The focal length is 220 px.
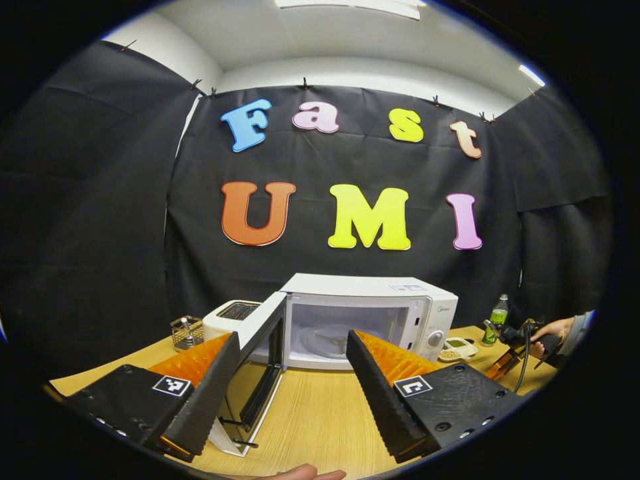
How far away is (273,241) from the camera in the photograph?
0.804 metres

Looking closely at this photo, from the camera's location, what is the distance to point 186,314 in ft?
2.493

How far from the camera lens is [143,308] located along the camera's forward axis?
1.964 ft

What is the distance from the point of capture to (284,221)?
81.6 cm

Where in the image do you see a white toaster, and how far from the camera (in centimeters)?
(233, 317), 42.4 centimeters

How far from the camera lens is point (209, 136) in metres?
0.828

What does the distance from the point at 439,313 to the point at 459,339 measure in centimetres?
34.6

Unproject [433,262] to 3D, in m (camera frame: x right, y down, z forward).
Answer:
(0.473, 0.102, 0.796)

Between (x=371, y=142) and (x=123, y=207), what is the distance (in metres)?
1.081

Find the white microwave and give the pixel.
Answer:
(369, 313)

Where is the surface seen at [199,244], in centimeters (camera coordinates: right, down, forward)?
(-49.4, 1.9, 77.8)

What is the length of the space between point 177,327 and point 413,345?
0.583 metres

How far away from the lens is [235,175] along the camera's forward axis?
825 mm

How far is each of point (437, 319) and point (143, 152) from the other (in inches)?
45.92

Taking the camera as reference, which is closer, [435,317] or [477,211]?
[435,317]

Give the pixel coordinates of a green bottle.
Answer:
(497,317)

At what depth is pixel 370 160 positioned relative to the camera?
85.4 centimetres

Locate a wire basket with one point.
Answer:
(187, 332)

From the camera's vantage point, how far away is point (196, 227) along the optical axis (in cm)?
78.4

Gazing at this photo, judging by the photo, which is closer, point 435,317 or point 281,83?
point 435,317
